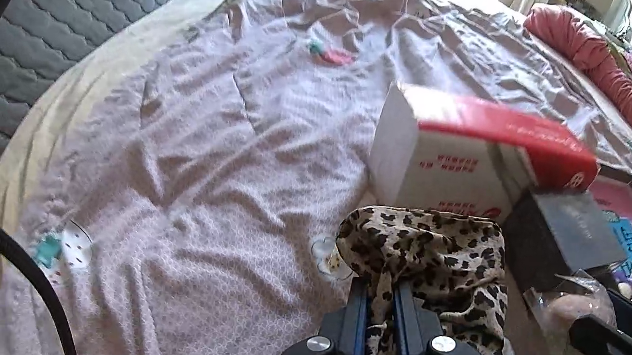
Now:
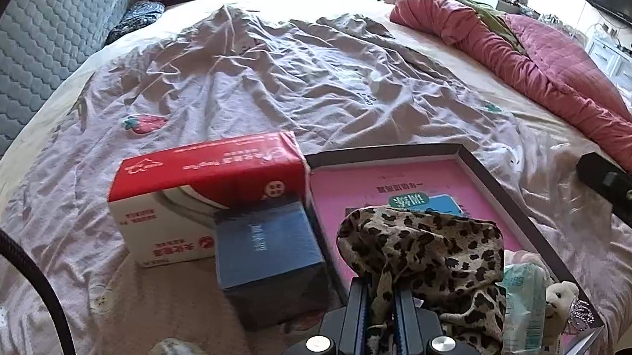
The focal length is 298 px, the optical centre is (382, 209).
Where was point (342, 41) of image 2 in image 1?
[505, 40]
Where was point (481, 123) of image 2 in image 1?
[629, 158]
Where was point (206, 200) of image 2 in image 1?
[530, 170]
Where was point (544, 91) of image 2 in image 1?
out of view
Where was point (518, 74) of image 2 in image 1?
out of view
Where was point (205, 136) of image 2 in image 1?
hidden
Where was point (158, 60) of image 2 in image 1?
out of view
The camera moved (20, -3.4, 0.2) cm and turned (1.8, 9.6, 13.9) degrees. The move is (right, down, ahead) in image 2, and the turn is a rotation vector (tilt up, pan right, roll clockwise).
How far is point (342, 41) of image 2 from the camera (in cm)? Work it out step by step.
Same point in image 1: (505, 40)
Lens distortion: too large to triangulate
Depth by eye ≈ 68.0 cm
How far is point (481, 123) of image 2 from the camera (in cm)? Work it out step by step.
Same point in image 1: (629, 158)
Lens distortion: too large to triangulate
Depth by eye ≈ 52.8 cm
